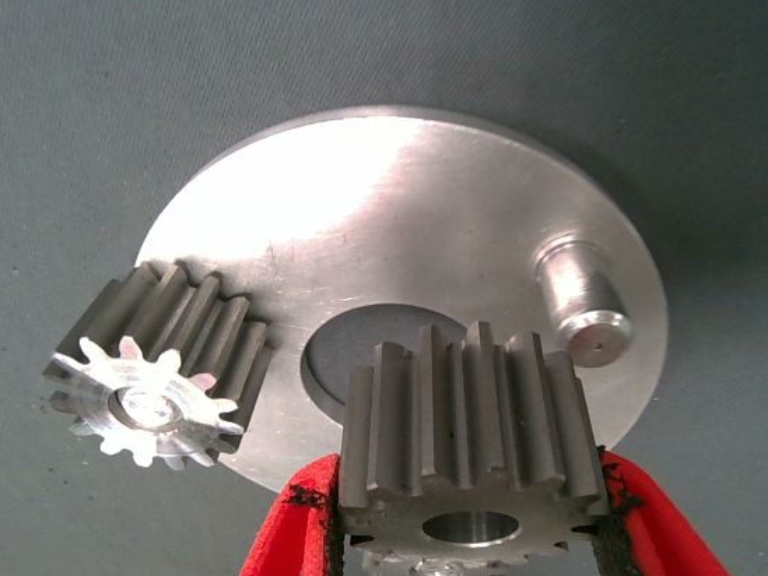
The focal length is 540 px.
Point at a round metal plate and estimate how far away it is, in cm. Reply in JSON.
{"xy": [385, 217], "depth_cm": 11.4}
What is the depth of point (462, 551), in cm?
9.2
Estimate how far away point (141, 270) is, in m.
0.117
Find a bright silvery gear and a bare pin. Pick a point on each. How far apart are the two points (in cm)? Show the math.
Bright silvery gear: pixel (153, 378), depth ≈ 10.6 cm
Bare pin: pixel (586, 305), depth ≈ 10.1 cm
Gap in the image plane ≈ 8.6 cm
Depth gap = 10.6 − 10.1 = 0.5 cm
Distance = √(gap in the image plane² + depth gap²) = √(8.6² + 0.5²) = 8.6 cm
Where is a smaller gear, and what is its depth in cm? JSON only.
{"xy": [469, 434], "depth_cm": 7.7}
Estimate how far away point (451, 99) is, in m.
0.105
